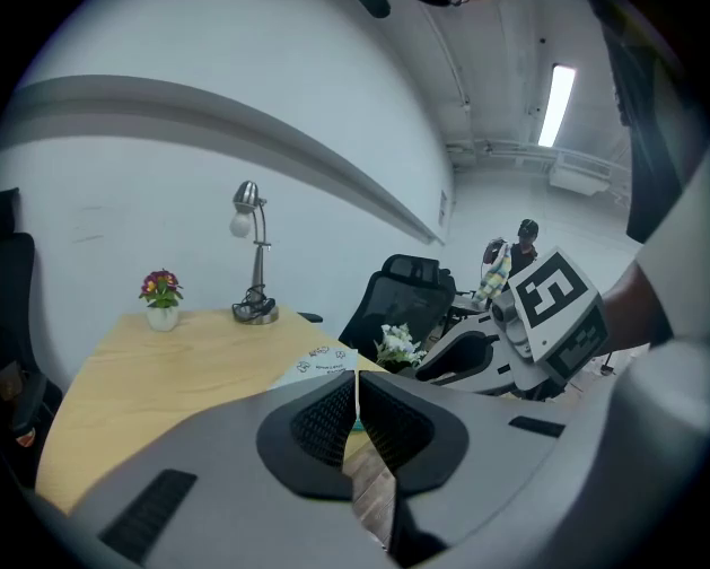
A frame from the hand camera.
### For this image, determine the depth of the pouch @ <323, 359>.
0.278 meters.

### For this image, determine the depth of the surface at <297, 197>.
0.831 meters.

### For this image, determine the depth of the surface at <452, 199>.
2.941 meters.

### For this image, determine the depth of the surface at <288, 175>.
0.758 meters.

